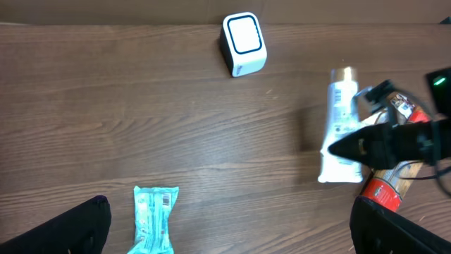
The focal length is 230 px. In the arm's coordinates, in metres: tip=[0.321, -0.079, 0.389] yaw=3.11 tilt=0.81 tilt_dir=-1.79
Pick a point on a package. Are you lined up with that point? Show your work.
Package: at (340, 169)
Spot straight below the gripper: (186, 207)
Gap right in the picture ≈ 0.275 m
Gap up in the picture ≈ 0.069 m
Picture right, in the arm's axes = (cos(yaw), sin(yaw)) = (cos(3.11), sin(3.11)) = (-1.000, 0.032)
Picture up, in the arm's axes = (-sin(yaw), cos(yaw)) = (-0.032, -1.000)
Move = gap right * picture right + gap up * picture up = 0.275 * (-1.000, 0.032) + 0.069 * (-0.032, -1.000) = (-0.277, -0.060) m
New position = tip + move = (0.321, -0.079) + (-0.277, -0.060) = (0.044, -0.139) m
Distance to move = sqrt((-0.277)^2 + (-0.060)^2) = 0.283 m
Lined up (within 0.02 m)? 0.283 >= 0.02, so no
